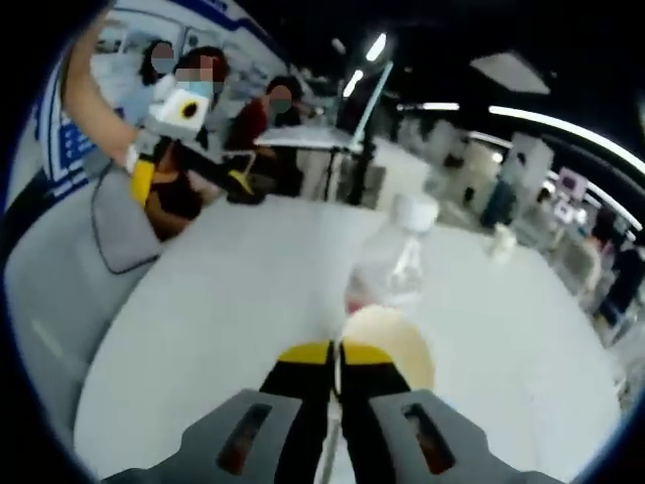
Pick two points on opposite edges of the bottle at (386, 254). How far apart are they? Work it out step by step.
Real span ≈ 4.6 cm
Opposite edges: (362, 250), (423, 262)
Apparent span = √((423 - 362)² + (262 - 250)²) = 62 px
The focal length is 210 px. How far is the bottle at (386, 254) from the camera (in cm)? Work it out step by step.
Distance from the camera = focal length × real span / apparent span = 210 × 4.6 / 62 = 15.6 cm
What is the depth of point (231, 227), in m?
0.373
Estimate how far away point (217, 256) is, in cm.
30.1
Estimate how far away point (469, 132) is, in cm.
351.4
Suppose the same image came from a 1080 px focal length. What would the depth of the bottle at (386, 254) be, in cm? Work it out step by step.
Distance from the camera = focal length × real span / apparent span = 1080 × 4.6 / 62 = 80.1 cm
